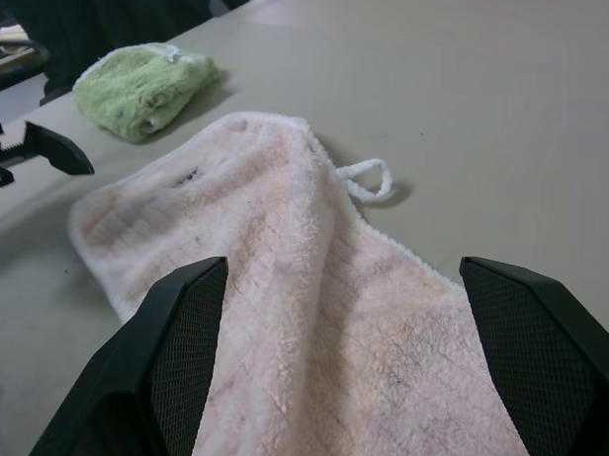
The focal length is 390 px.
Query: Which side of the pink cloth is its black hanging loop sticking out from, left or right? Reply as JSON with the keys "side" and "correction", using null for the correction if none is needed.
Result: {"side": "right", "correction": "The loop is white, not black."}
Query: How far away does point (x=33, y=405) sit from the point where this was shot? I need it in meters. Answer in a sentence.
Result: The distance between the lens and point (x=33, y=405) is 0.229 meters.
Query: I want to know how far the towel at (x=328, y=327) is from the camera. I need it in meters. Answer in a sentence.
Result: The towel at (x=328, y=327) lies at roughly 0.212 meters from the camera.
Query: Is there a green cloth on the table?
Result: Yes, a folded one.
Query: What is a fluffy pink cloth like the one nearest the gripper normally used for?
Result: Drying or wiping things.
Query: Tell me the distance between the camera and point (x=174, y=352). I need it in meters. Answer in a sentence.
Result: The camera's distance to point (x=174, y=352) comes out to 0.066 meters.
